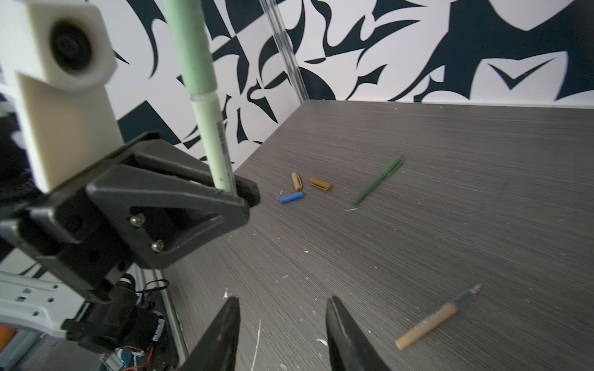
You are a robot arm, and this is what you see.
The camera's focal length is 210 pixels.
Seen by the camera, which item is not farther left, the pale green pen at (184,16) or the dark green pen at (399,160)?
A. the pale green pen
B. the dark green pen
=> B
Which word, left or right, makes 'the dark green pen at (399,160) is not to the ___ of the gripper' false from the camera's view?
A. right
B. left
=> A
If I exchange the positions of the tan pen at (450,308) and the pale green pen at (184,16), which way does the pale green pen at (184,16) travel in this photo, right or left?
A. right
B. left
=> A
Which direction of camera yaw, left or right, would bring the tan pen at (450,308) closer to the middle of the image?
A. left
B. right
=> B
